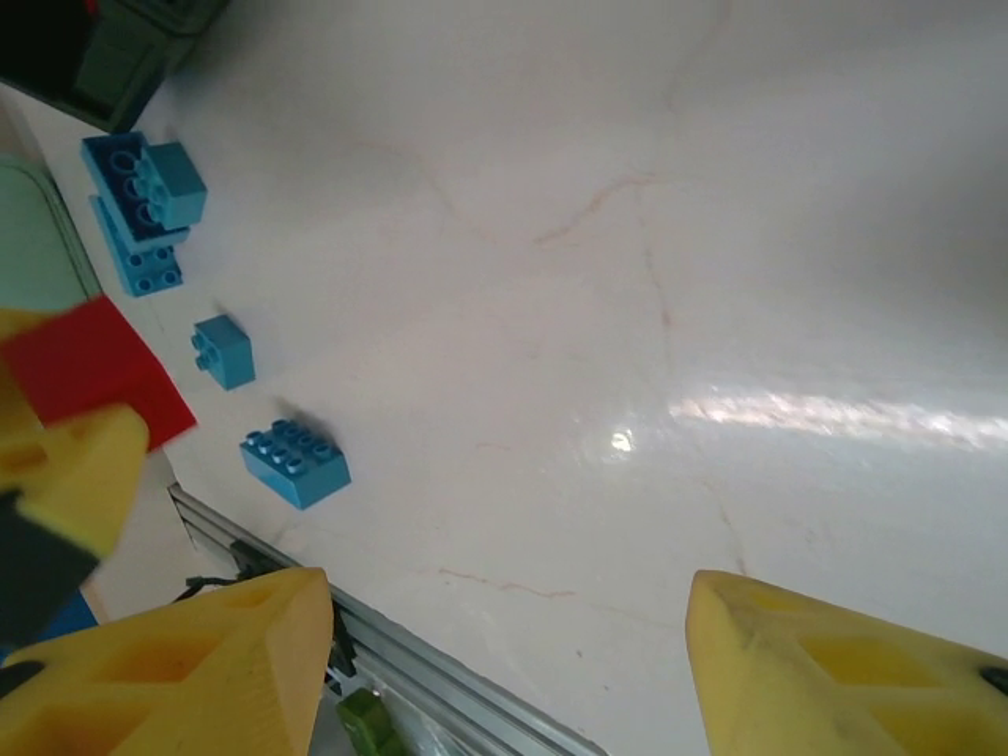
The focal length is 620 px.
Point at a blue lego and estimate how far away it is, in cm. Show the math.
Location: (300, 463)
Edges: (274, 491), (316, 435)
Apparent span = √((316 − 274)² + (491 − 435)²) = 70 px
Real span ≈ 3.7 cm
Depth = focal length × real span / apparent span = 620 × 3.7 / 70 = 32.8 cm
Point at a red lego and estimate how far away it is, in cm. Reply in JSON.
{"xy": [85, 361], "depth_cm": 17.0}
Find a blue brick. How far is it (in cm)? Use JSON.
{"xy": [151, 271], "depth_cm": 39.2}
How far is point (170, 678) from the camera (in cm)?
7.3
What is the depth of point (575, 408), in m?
0.191
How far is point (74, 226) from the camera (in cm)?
56.4
